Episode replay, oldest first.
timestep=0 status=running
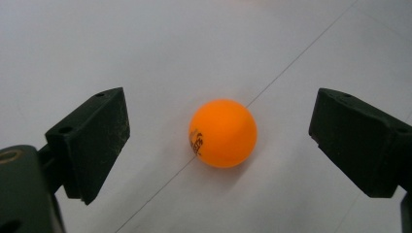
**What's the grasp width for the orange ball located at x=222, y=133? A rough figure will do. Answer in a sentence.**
The width across the orange ball located at x=222, y=133 works out to 0.04 m.

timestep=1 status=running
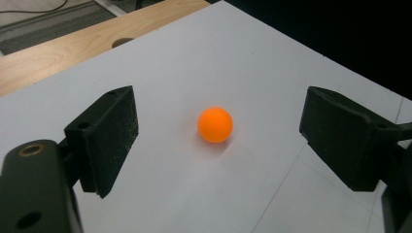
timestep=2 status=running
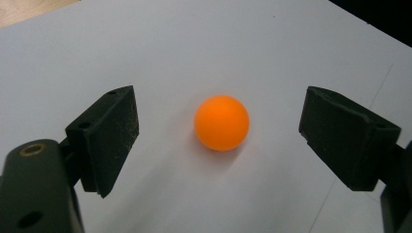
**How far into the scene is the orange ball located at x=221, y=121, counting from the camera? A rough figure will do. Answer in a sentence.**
The orange ball located at x=221, y=121 has a depth from the camera of 0.14 m.

